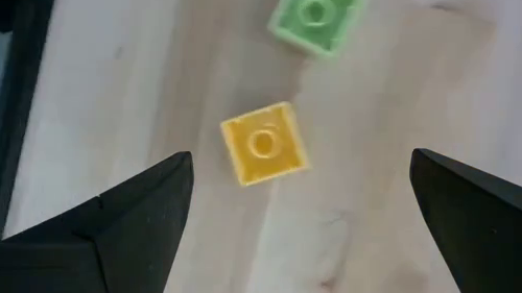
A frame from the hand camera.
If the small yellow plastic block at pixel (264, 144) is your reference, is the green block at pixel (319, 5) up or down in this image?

up

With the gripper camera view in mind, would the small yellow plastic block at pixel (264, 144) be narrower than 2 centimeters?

no

